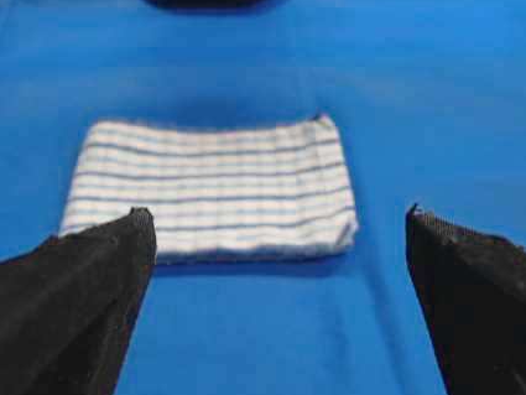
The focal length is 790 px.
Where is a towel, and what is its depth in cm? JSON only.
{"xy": [230, 193], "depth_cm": 52.1}
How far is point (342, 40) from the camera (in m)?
0.694
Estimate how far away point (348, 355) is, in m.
0.423
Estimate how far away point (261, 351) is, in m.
0.427
